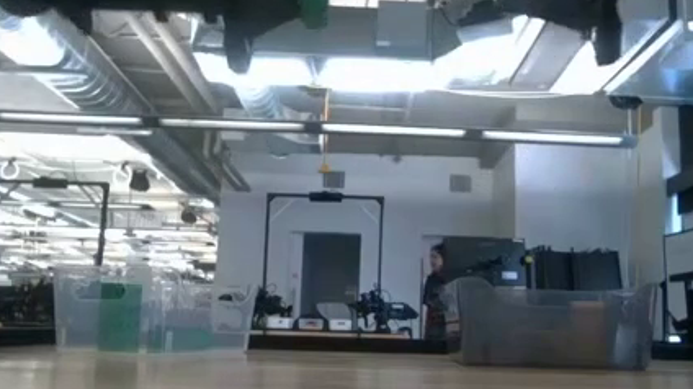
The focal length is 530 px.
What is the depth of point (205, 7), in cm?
44.9
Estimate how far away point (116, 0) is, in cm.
44.0
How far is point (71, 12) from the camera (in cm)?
42.5
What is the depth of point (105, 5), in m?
0.445
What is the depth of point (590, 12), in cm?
42.9
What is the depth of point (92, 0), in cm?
43.9
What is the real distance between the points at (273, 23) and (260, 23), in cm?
1.2
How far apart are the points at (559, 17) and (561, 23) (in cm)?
0.6
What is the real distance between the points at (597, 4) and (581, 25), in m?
0.025
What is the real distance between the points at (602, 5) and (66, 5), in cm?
43.2
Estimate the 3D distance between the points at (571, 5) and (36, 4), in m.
0.437
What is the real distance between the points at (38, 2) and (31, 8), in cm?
1.0
